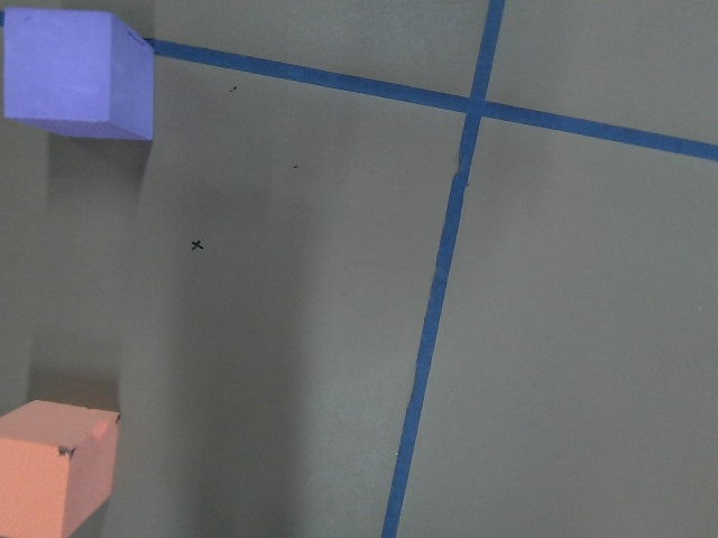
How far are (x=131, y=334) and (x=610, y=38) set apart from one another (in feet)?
1.219

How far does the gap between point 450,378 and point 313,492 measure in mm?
123

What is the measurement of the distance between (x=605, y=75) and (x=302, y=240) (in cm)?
22.5

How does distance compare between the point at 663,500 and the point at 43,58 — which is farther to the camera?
the point at 663,500

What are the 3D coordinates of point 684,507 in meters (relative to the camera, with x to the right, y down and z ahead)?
(0.225, 0.167, 0.358)

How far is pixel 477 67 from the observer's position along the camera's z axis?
33.7 centimetres

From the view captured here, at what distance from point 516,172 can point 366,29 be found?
0.442ft

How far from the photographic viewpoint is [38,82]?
0.281m

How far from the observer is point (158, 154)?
13.45 inches

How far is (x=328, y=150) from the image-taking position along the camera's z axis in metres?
0.341

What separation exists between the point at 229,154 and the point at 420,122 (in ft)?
0.416

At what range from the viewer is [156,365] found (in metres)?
0.352

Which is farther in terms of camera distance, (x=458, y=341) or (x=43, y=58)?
(x=458, y=341)

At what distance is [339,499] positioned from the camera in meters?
0.358

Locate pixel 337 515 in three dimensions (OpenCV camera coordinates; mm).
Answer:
(-16, 172, 359)

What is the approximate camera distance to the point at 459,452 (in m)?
0.355

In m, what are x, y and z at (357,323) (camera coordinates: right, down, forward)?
(-0.002, 0.038, 0.349)

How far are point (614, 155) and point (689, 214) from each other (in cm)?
6.4

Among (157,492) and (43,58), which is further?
(157,492)

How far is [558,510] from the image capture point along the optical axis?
35.8 cm

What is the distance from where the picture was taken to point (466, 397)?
0.353 meters
